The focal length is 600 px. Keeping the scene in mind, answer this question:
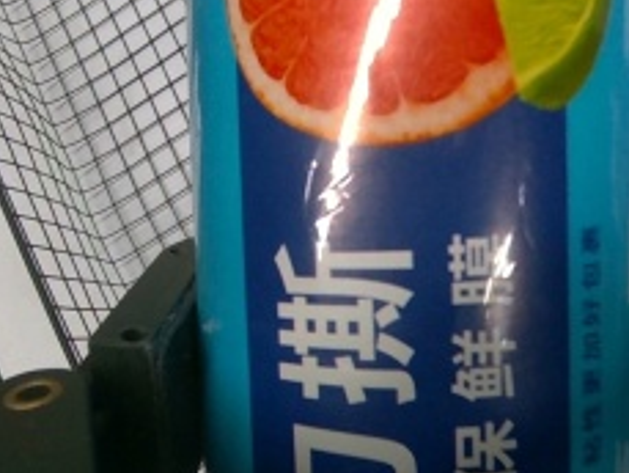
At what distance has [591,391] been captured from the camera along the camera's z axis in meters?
0.060

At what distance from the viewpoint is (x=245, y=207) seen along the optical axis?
2.42 inches

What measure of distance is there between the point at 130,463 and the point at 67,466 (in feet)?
0.054

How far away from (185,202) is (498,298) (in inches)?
9.92

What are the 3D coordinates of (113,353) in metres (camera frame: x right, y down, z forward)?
(-0.023, 0.013, 0.068)

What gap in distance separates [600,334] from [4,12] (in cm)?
35.8

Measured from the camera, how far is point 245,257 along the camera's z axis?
62 mm

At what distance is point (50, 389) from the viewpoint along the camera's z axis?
6.7cm

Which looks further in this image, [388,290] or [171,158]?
[171,158]

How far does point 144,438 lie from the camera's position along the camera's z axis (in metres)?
0.070

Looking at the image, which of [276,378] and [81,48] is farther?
[81,48]

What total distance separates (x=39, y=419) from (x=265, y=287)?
0.027 meters

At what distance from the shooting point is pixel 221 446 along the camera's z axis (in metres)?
0.068

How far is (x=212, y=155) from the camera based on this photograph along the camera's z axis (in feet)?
0.208

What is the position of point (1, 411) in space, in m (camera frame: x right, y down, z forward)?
(-0.033, 0.018, 0.063)

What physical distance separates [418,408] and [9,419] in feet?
0.137

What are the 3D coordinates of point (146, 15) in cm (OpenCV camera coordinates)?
(-8.5, -11.3, 31.0)

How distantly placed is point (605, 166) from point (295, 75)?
3.1cm

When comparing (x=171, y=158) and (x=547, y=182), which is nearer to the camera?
(x=547, y=182)

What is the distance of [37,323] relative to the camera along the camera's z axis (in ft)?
1.008

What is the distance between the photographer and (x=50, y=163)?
0.305 metres
